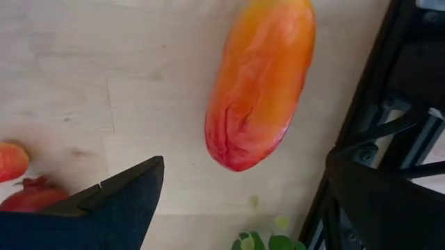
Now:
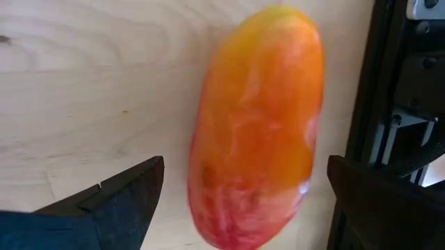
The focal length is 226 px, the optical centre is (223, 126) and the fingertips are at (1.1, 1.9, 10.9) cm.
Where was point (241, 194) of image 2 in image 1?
[237, 116]
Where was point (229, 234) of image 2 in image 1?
[226, 146]
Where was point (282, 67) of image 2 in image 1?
[279, 32]
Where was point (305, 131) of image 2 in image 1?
[291, 79]
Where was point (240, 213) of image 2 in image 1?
[234, 131]
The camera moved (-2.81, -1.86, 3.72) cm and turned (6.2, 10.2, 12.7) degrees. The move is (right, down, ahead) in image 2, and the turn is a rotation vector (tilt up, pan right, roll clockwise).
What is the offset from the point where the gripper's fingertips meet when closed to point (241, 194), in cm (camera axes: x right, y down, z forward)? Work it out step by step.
Match in image 1: (237, 116)
Lens distortion: small
Corrected for the turn = (237, 116) rotated by (-6.2, -10.2, -12.7) degrees = (197, 142)
Shift in y = 142 − 194 = -52 px
Pixels from centre = 142 − 126 = 16 px
Depth = (focal length × move down − pixels from centre × move ahead) / shift = (226 × (-1.86) − 16 × 3.72) / (-52) = (-420.36 − 59.52) / (-52) = -479.88 / (-52) = 9.2 cm
Right of the camera = (x − centre x) × depth / focal length = (241 − 223) × 9.2 / 226 = 0.7 cm
Down from the camera = (y − centre y) × depth / focal length = (194 − 126) × 9.2 / 226 = 2.8 cm
From the fingertips = (right, down, depth) − fingertips = (0.7, 2.8, 9.2) − (1.1, 1.9, 10.9) = (-0.4, 0.9, -1.7) cm
Would the fingertips close on that exact spot? yes
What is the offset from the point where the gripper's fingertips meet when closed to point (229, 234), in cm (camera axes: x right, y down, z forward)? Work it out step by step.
Match in image 1: (226, 146)
Lens distortion: small
Corrected for the turn = (226, 146) rotated by (-6.2, -10.2, -12.7) degrees = (193, 175)
Shift in y = 175 − 234 = -59 px
Pixels from centre = 175 − 126 = 49 px
Depth = (focal length × move down − pixels from centre × move ahead) / shift = (226 × (-1.86) − 49 × 3.72) / (-59) = (-420.36 − 182.28) / (-59) = -602.64 / (-59) = 10.2 cm
Right of the camera = (x − centre x) × depth / focal length = (229 − 223) × 10.2 / 226 = 0.3 cm
Down from the camera = (y − centre y) × depth / focal length = (234 − 126) × 10.2 / 226 = 4.9 cm
From the fingertips = (right, down, depth) − fingertips = (0.3, 4.9, 10.2) − (1.1, 1.9, 10.9) = (-0.8, 3.0, -0.7) cm
Would the fingertips close on that exact spot? no
